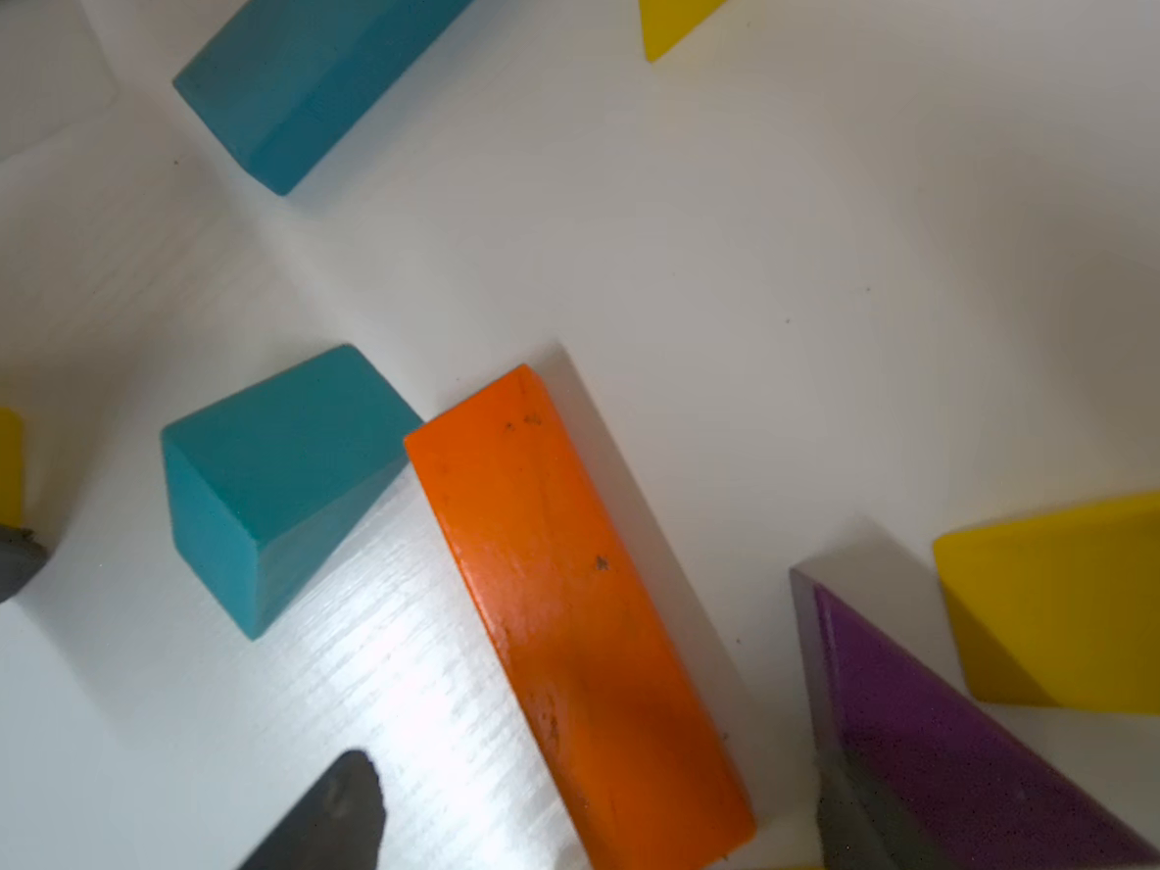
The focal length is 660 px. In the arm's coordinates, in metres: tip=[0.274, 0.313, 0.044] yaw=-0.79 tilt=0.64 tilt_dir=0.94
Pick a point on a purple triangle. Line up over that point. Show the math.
Purple triangle: at (1020, 827)
Spot straight below the gripper: (606, 738)
Error right in the picture ~ 0.062 m
Error up in the picture ~ -0.005 m
Picture right, in the arm's axes = (cos(yaw), sin(yaw)) = (cos(-0.79), sin(-0.79)) = (0.704, -0.710)
Picture up, in the arm's axes = (-sin(yaw), cos(yaw)) = (0.710, 0.704)
Move = error right * picture right + error up * picture up = 0.062 * (0.704, -0.710) + (-0.005) * (0.710, 0.704) = (0.040, -0.048) m
New position = tip + move = (0.274, 0.313) + (0.040, -0.048) = (0.314, 0.265) m
Distance to move = sqrt(0.040**2 + (-0.048)**2) = 0.062 m
Lined up before moving (within 0.02 m)? 0.062 >= 0.02, so no
